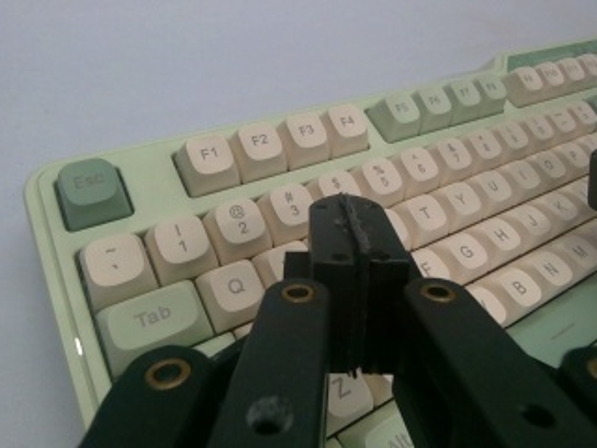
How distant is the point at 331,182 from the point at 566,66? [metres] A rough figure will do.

Straight line: 0.17 metres.

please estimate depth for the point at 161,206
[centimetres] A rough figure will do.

Around 13 centimetres.

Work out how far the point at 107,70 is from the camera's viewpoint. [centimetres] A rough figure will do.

About 21 centimetres from the camera.

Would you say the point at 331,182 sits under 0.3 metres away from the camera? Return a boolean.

true

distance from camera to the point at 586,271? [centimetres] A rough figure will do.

It's roughly 15 centimetres from the lens.

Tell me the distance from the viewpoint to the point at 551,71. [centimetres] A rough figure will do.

Roughly 21 centimetres from the viewpoint.

